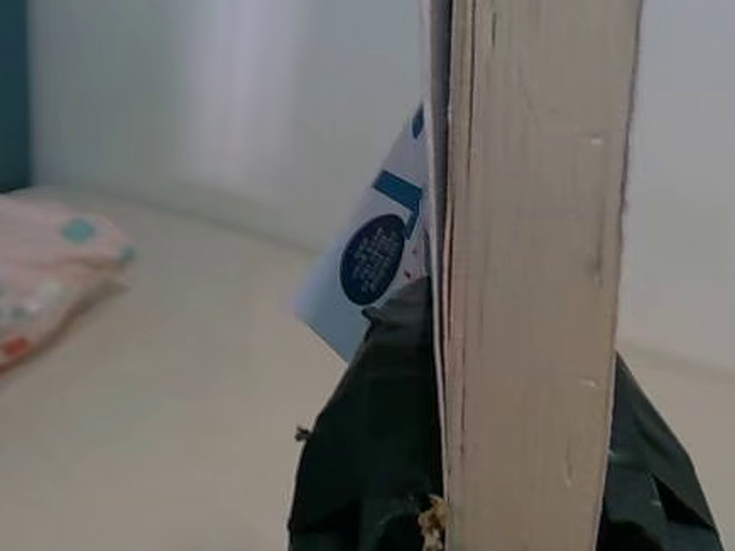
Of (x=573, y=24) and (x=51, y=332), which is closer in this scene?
(x=573, y=24)

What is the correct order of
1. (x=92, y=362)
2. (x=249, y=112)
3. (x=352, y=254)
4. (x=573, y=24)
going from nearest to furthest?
(x=573, y=24)
(x=352, y=254)
(x=92, y=362)
(x=249, y=112)

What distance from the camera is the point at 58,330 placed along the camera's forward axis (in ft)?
2.67

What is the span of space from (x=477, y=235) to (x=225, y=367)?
762mm

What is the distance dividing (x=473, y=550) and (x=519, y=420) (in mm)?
13

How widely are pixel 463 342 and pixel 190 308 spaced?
2.818 feet

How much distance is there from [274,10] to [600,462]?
101.0 centimetres

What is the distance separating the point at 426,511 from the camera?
65mm

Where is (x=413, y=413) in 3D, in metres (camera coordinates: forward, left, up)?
(0.072, -0.005, -0.014)

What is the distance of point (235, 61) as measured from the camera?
1.02m

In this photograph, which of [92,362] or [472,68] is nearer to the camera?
[472,68]

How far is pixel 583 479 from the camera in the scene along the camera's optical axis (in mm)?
61

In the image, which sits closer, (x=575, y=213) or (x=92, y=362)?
(x=575, y=213)

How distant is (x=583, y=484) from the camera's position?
0.201ft

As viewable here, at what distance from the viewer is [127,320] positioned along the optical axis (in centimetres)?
85.3

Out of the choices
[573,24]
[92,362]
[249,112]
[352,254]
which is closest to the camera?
[573,24]

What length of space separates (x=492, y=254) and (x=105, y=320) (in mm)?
852

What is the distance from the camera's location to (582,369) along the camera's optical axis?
61 mm

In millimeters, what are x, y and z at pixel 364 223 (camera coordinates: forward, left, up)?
(215, 1, 16)

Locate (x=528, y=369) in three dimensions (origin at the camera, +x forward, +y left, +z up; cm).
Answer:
(6.2, -1.4, -0.8)

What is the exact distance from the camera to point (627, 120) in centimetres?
5.8

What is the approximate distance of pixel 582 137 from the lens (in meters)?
0.06
